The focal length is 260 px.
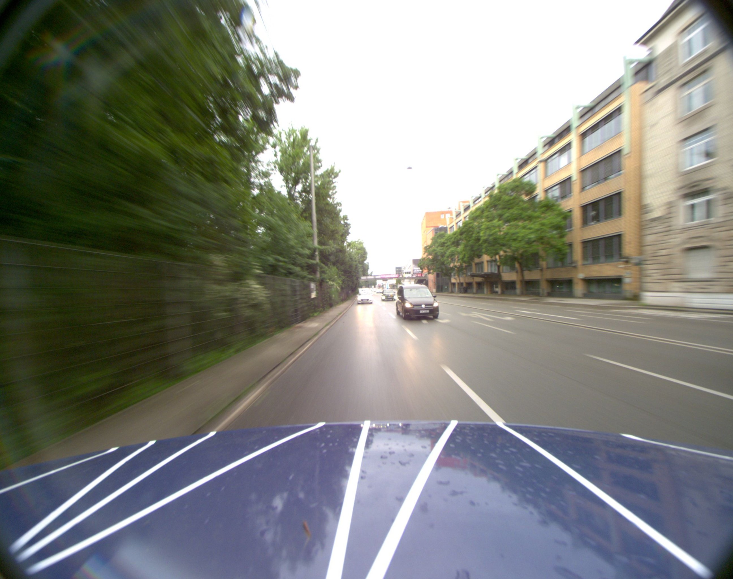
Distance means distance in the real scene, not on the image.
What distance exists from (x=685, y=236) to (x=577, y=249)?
1493 cm

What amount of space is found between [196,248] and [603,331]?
11735 mm

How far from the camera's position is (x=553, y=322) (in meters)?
11.0

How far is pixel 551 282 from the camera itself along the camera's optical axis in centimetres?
3535

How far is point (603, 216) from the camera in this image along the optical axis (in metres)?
26.7

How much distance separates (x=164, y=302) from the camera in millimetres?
4405

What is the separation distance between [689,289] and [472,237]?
70.4 feet

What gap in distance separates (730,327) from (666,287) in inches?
774

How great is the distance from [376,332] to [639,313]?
14705 millimetres

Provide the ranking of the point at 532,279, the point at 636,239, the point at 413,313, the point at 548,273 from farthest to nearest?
the point at 532,279, the point at 548,273, the point at 636,239, the point at 413,313

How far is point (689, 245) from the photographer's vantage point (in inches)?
615

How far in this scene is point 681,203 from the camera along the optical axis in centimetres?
1605

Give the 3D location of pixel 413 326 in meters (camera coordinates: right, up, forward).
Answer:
(2.00, -1.49, 11.28)

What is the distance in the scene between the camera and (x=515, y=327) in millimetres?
9860

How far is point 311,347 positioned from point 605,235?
1297 inches

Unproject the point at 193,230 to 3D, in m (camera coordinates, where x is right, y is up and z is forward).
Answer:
(-3.16, 1.12, 4.66)

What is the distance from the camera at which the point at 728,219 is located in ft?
45.5

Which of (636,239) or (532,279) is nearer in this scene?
(636,239)

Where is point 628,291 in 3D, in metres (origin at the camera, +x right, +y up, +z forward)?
(24.28, 0.03, 24.03)

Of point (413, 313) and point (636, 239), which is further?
point (636, 239)

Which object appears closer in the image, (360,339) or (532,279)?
(360,339)

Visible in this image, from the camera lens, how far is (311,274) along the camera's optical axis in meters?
16.8

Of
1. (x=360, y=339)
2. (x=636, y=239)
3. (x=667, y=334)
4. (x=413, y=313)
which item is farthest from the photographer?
(x=636, y=239)
